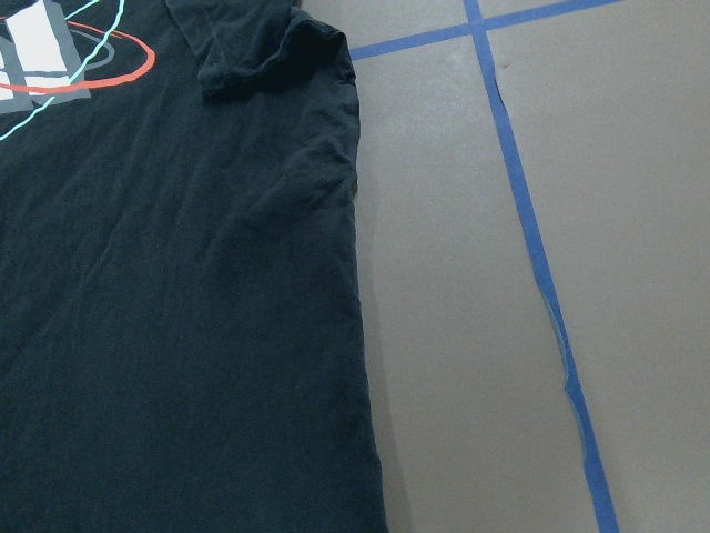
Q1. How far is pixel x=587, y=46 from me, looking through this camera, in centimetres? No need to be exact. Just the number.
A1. 35

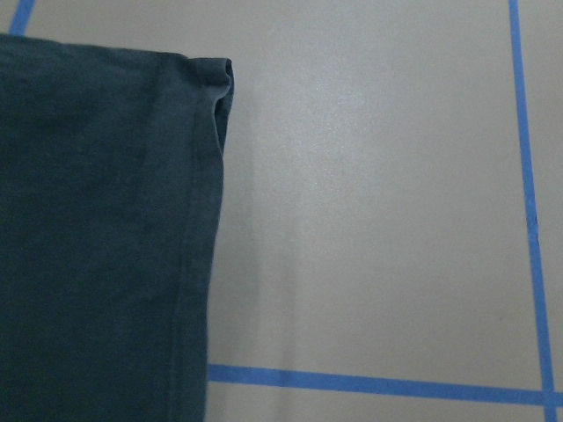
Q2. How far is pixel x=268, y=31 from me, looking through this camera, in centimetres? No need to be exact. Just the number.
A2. 32

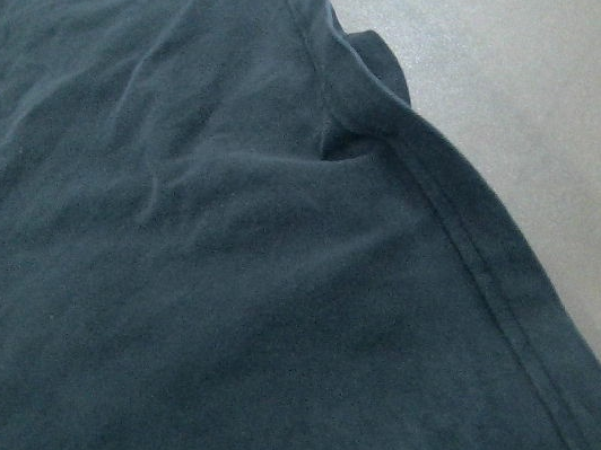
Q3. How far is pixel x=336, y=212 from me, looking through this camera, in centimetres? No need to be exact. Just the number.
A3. 20

